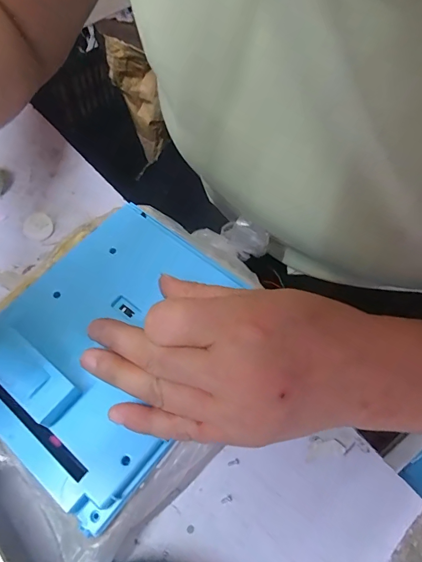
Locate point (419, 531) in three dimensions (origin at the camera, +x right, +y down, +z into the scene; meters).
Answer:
(0.122, 0.150, 0.237)

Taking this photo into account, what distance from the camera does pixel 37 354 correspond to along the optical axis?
19.8cm

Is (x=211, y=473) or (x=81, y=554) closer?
(x=81, y=554)

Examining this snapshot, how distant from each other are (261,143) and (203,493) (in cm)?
21.1

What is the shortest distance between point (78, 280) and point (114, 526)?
0.449 feet

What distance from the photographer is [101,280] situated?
0.766ft

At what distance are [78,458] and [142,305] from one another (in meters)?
0.089

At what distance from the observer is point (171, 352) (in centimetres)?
17.5

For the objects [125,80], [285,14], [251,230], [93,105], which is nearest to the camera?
[285,14]

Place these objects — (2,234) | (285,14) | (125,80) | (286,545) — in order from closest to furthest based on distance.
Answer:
(285,14) < (286,545) < (2,234) < (125,80)

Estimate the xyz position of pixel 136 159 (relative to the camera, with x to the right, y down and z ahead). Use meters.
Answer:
(-0.212, -0.337, 1.070)

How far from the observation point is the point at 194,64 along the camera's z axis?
0.213 metres

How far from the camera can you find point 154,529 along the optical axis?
0.223 m

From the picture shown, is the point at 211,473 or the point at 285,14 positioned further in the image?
the point at 211,473

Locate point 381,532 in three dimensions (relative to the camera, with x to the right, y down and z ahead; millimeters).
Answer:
(100, 150, 236)

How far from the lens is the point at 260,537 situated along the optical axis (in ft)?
0.742

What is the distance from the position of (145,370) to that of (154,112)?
22.05 inches

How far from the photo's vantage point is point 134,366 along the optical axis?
0.617ft

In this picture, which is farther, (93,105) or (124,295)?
(93,105)

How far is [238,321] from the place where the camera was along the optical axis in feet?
0.549

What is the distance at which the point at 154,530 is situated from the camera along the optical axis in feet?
0.732

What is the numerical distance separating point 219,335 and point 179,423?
0.168 ft

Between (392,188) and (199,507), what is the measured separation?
0.209m
